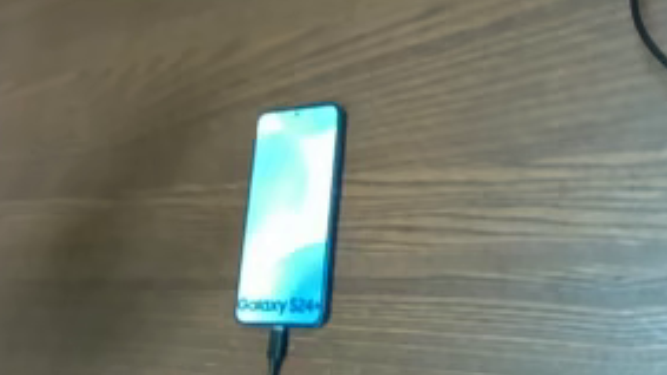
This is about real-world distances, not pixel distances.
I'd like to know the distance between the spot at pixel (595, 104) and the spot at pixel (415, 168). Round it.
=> Around 5 inches.
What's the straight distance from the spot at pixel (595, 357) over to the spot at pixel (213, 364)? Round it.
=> Roughly 11 inches in a straight line.
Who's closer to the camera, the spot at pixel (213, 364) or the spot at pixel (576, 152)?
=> I'd say the spot at pixel (576, 152).
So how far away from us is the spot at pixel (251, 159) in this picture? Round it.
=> It's about 23 inches away.
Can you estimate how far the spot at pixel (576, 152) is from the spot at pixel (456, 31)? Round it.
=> Approximately 5 inches.
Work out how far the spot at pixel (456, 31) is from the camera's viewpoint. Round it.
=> It's roughly 21 inches from the lens.
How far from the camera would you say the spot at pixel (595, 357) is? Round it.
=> 17 inches or so.
